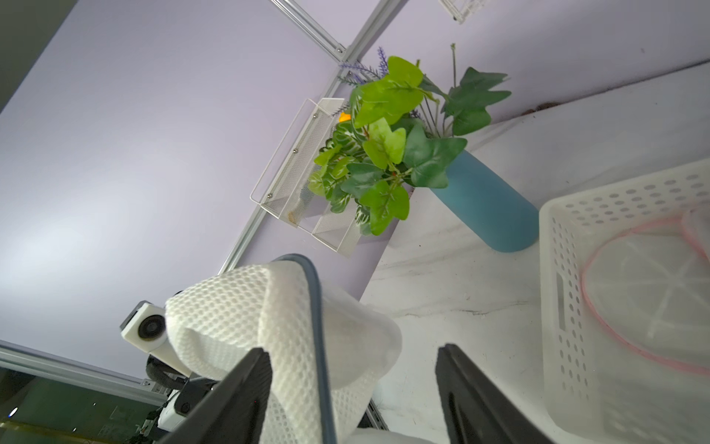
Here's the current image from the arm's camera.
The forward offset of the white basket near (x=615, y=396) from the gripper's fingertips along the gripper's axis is 4.0 inches.
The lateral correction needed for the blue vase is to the right.
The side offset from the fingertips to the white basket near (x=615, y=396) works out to 11.4 inches to the right.
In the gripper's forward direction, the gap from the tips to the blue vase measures 11.5 inches.
